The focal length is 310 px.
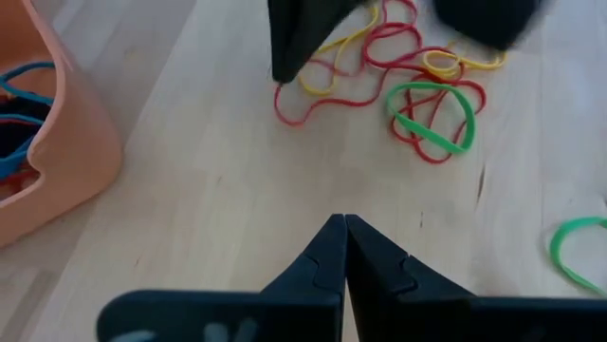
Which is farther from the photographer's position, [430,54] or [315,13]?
[430,54]

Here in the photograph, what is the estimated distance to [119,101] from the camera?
0.21m

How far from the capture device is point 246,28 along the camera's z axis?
0.24 m

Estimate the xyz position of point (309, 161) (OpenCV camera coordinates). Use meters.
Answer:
(0.002, -0.009, 0.206)

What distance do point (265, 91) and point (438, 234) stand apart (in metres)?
0.15

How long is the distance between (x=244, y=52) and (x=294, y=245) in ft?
0.48

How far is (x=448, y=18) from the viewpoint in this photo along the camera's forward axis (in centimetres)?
11.5

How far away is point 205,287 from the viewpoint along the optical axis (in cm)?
17.7

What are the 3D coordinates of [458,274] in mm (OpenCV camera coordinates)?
(94, 61, 188)

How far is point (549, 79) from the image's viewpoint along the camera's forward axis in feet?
0.79

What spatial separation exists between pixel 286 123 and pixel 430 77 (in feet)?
0.38

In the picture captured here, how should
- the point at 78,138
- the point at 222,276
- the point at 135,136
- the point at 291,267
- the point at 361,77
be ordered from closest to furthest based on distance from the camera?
the point at 291,267, the point at 78,138, the point at 222,276, the point at 135,136, the point at 361,77

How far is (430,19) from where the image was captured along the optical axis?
0.25 metres

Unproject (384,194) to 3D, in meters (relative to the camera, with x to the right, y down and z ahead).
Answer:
(0.051, 0.013, 0.202)

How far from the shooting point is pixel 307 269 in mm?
66

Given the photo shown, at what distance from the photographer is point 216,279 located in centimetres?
17.9

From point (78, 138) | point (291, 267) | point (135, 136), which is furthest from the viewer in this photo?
point (135, 136)

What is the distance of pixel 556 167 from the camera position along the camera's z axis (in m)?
0.22

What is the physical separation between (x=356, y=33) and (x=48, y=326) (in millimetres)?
275

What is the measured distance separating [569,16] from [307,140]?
0.26m

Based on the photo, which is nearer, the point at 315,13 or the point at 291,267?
the point at 291,267

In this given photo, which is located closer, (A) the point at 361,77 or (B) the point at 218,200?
(B) the point at 218,200

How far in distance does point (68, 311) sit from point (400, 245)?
195 millimetres
